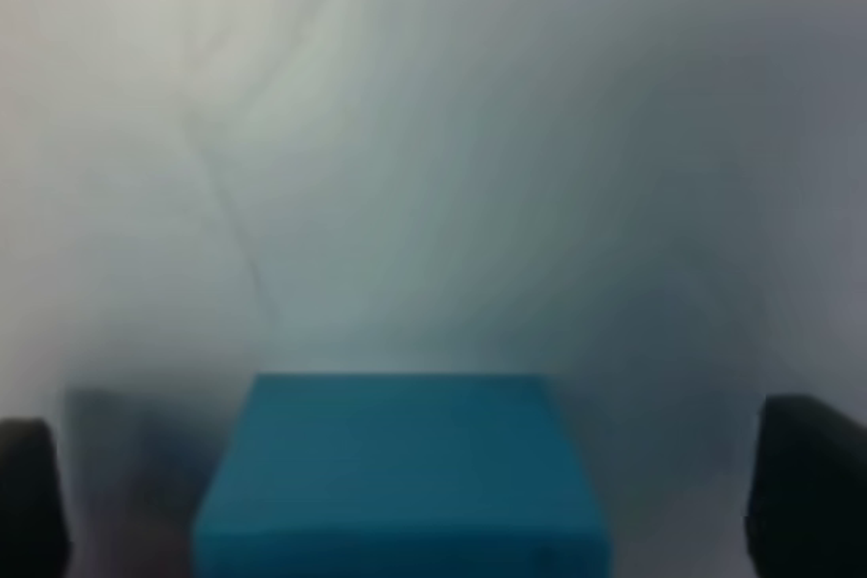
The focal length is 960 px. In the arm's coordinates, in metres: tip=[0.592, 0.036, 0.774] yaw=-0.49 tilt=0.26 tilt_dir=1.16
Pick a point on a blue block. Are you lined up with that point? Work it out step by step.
Blue block: pixel (401, 480)
Spot straight below the gripper: (384, 453)
Gap right in the image ~ 0.001 m
Gap up in the image ~ 0.004 m
Image right, in the arm's axes = (cos(yaw), sin(yaw)) = (cos(-0.49), sin(-0.49)) = (0.882, -0.471)
Image up, in the arm's axes = (-sin(yaw), cos(yaw)) = (0.471, 0.882)
Move = gap right * image right + gap up * image up = 0.001 * (0.882, -0.471) + 0.004 * (0.471, 0.882) = (0.003, 0.003) m
New position = tip + move = (0.592, 0.036) + (0.003, 0.003) = (0.595, 0.039) m
Length of the move = sqrt(0.003**2 + 0.003**2) = 0.004 m
Lined up (within 0.02 m)? 0.004 < 0.02, so yes
